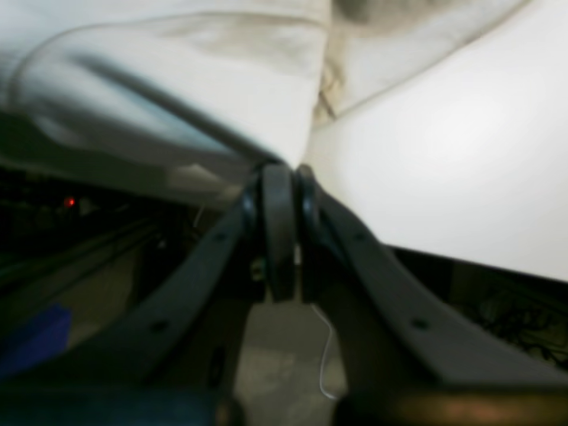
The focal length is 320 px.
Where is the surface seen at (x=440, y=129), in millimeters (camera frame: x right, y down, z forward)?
(99, -53, 201)

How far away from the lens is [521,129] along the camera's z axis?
0.679 ft

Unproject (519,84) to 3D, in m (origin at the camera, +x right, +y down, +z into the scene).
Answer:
(0.151, -0.082, 0.203)

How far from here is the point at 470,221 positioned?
21.2cm

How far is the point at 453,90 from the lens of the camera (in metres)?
0.20

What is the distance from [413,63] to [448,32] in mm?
29

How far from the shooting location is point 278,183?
0.10 meters

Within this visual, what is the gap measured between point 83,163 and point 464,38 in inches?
9.39

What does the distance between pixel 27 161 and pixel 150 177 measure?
7.3 centimetres

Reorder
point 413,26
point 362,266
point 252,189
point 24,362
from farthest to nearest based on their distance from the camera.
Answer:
point 24,362 → point 413,26 → point 252,189 → point 362,266

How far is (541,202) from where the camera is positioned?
0.21 metres

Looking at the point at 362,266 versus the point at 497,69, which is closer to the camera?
the point at 362,266

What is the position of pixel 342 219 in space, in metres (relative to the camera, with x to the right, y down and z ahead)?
(0.016, 0.002, 0.091)

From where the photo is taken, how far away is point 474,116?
0.664 feet

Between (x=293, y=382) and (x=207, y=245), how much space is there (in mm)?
963

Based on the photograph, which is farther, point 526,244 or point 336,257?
point 526,244

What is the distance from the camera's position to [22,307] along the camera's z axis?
27.2 cm

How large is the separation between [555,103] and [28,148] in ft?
1.06

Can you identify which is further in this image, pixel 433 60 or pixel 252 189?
pixel 433 60

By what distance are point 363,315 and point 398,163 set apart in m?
0.15

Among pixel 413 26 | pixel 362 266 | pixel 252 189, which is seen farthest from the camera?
pixel 413 26

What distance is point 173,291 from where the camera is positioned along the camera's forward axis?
0.221 feet

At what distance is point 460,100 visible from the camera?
0.657ft
